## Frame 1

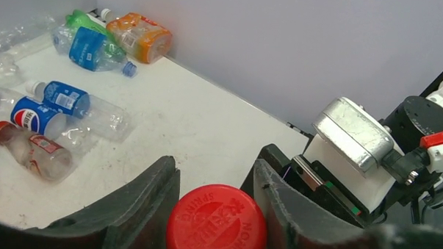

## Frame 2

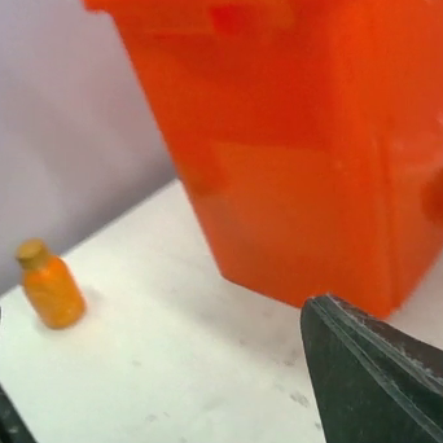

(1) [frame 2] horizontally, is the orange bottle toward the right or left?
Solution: left
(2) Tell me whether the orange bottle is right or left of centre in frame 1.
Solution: left
